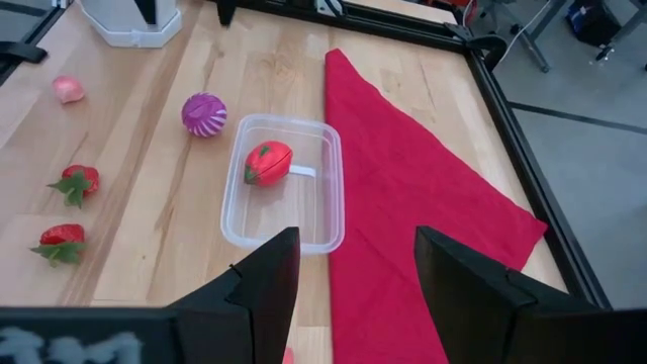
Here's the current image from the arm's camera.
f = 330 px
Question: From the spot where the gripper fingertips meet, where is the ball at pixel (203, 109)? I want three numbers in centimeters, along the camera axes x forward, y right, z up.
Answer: (28.2, -15.6, 10.8)

